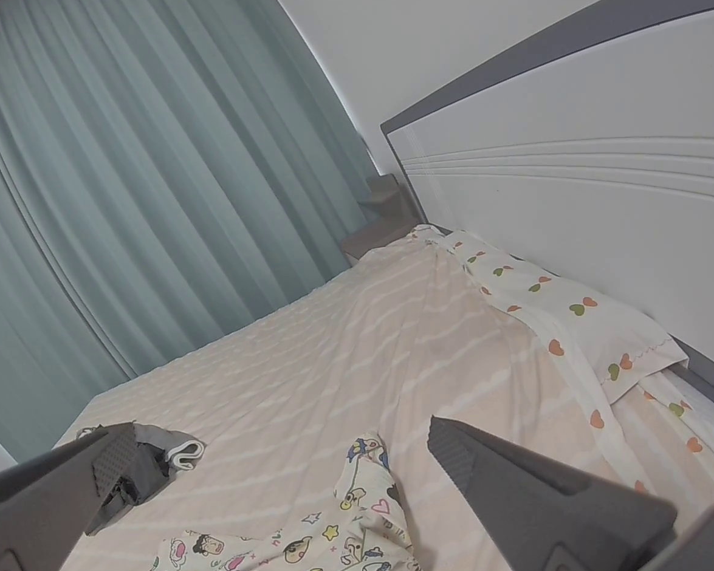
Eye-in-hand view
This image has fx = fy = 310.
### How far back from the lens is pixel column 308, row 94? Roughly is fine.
It's roughly 1.37 meters from the lens.

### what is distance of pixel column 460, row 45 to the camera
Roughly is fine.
About 0.49 meters.

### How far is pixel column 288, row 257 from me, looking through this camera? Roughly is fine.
That's 1.55 meters.

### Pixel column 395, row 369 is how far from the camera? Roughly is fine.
0.54 meters.

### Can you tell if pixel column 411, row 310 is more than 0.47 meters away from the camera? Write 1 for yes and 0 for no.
1

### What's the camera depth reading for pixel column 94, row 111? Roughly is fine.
1.05 meters.

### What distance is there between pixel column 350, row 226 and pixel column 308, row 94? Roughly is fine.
roughly 0.71 meters

